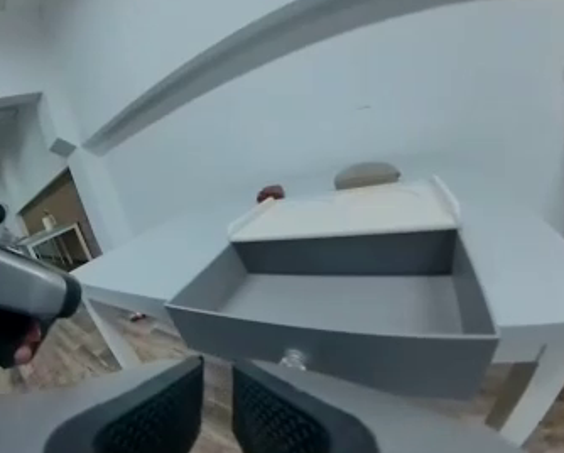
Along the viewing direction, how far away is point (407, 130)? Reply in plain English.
The distance between the lens and point (407, 130) is 41.4 in.
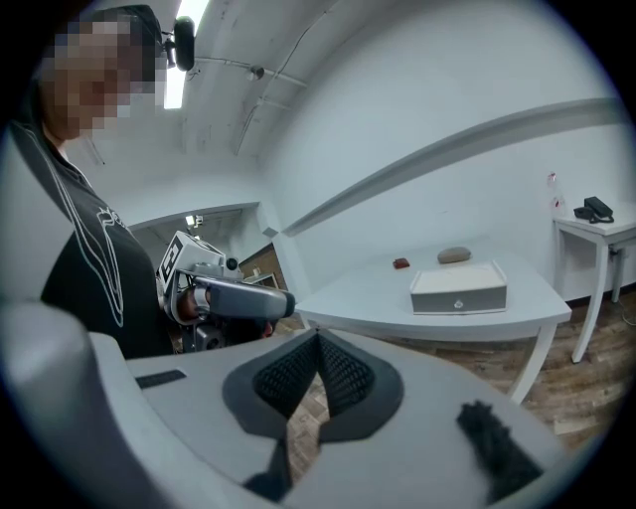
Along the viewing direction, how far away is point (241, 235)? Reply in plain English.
The distance between the lens and point (241, 235) is 159.6 in.
